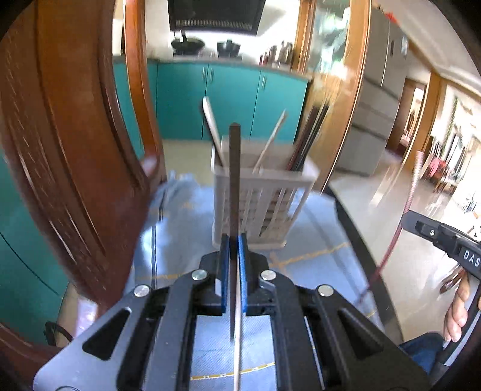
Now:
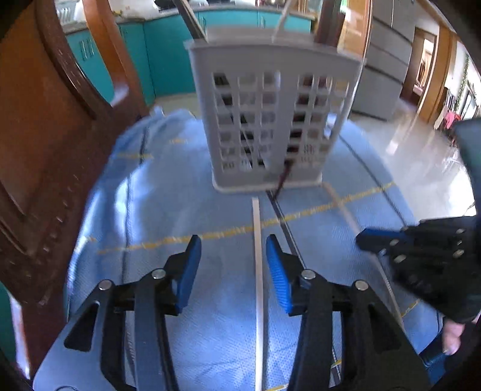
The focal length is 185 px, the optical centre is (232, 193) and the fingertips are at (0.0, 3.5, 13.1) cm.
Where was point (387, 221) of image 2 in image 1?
[331, 272]
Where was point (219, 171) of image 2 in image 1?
[217, 234]
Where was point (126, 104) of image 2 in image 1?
[154, 173]
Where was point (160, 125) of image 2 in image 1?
[174, 189]
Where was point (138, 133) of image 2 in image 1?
[160, 195]
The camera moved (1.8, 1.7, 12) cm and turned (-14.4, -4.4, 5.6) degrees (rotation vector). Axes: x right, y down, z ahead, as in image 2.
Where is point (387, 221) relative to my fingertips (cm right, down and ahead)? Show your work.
In image 1: (331, 272)
Lens distortion: too large to triangulate
Depth by eye ~ 17.4 cm
Right of the camera ~ 20.0 cm
Down from the camera ~ 3.5 cm
Offset = (right, down, depth) - fingertips = (20.0, 3.5, 17.4) - (0.0, 3.5, 13.1) = (20.0, 0.0, 4.3) cm
If I closed now, would that point be between the fingertips? no
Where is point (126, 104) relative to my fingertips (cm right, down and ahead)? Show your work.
In image 1: (154, 173)
Lens distortion: too large to triangulate
Depth by eye ~ 20.7 cm
Right of the camera ~ -14.9 cm
Down from the camera ~ -12.6 cm
Offset = (right, down, depth) - fingertips = (-14.9, -12.6, 20.7) - (0.0, 3.5, 13.1) = (-14.9, -16.1, 7.6) cm
If I closed now, would that point be between the fingertips? no
